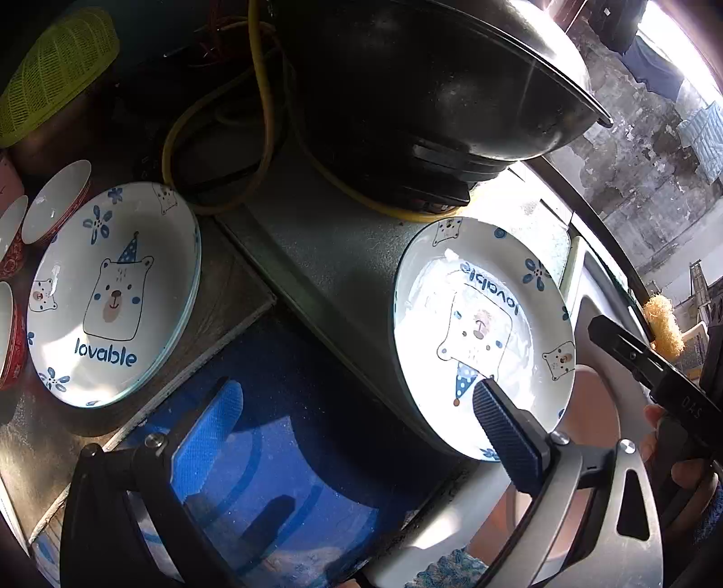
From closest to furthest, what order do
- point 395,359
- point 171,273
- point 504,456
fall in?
1. point 504,456
2. point 395,359
3. point 171,273

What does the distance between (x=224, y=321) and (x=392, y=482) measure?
168mm

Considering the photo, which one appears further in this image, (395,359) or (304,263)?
(304,263)

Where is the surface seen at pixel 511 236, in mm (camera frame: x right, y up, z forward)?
(131, 55, 213)

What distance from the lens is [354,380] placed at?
0.648 feet

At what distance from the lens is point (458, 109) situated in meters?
0.12

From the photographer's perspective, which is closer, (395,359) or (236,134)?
(395,359)

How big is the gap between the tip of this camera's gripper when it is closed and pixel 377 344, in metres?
0.06

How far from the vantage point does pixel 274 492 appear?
0.477 feet

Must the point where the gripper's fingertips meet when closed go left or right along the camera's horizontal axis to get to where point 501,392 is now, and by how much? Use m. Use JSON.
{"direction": "right", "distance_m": 0.055}

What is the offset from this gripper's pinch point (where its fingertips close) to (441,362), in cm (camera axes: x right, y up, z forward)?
(5.6, -0.8, 5.1)

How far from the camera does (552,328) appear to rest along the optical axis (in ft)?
0.68

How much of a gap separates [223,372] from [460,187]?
22.6 centimetres

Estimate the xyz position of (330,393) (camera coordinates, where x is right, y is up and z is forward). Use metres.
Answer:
(-0.021, -0.067, 0.190)

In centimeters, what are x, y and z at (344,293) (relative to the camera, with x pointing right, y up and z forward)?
(-1.2, 0.4, 19.8)

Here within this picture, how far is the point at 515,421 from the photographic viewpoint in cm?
7.7

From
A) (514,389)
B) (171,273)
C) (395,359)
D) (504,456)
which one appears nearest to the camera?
(504,456)

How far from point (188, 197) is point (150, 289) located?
97mm

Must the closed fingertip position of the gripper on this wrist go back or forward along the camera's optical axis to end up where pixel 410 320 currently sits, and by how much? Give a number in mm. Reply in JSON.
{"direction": "forward", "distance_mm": 53}

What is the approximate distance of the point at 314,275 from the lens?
0.20 m

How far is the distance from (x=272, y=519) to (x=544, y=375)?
238mm

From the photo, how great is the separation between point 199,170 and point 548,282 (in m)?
0.35

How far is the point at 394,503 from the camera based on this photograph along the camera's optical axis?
15.7 cm

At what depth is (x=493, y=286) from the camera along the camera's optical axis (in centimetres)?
22.0

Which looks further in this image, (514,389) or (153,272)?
(514,389)

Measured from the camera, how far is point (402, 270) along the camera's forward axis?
0.17 metres

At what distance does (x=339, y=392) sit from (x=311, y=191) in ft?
0.56
